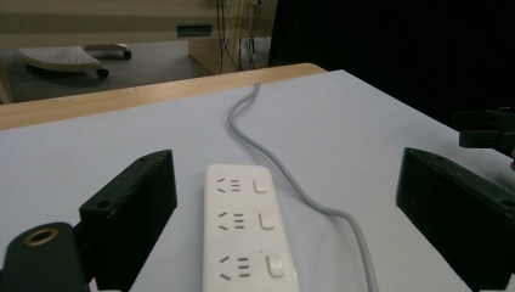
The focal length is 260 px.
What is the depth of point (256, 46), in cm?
214.3
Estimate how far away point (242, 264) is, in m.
0.203
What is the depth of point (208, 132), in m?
0.374
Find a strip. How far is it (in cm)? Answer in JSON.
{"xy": [245, 237], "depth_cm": 22.1}
